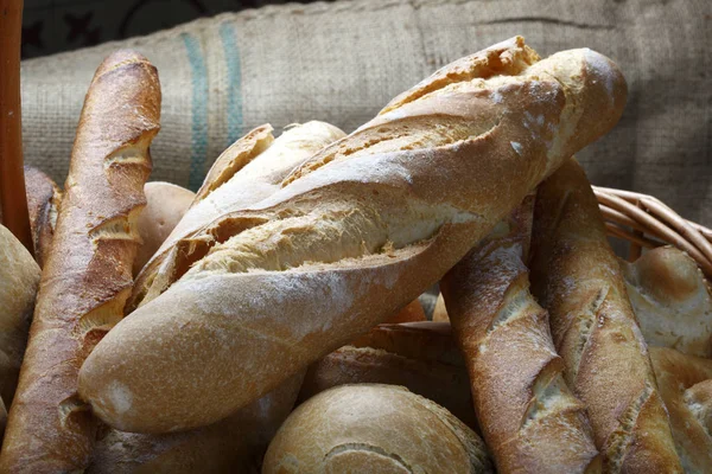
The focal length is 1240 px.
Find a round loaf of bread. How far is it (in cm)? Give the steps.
Position in the image: (159, 217)
Opposite edges: (134, 274), (175, 185)
Size in pixels = sqrt((175 - 134)**2 + (274 - 185)**2) = 98 px
Physical size ~ 6.9 cm
Depth = focal length * physical size / size in pixels = 1240 * 6.9 / 98 = 87.3 cm
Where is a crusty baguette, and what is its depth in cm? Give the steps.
Position in the image: (350, 237)
Opposite edges: (99, 412), (602, 57)
Size in pixels = sqrt((602 - 99)**2 + (412 - 57)**2) = 616 px
Physical size ~ 36.7 cm
Depth = focal length * physical size / size in pixels = 1240 * 36.7 / 616 = 73.9 cm
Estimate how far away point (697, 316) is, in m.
0.860
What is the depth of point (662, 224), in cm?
93.0
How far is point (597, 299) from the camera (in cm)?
78.6
